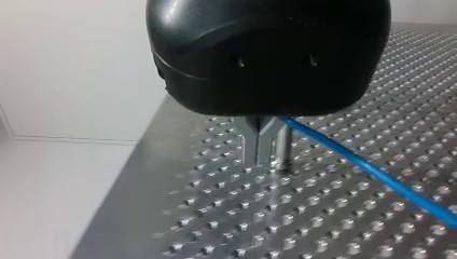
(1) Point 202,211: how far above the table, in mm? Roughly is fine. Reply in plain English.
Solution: Measured up from the table, point 202,211 is at 0 mm.
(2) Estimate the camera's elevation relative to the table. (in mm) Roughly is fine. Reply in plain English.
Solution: The lens's height over the table is 170 mm.
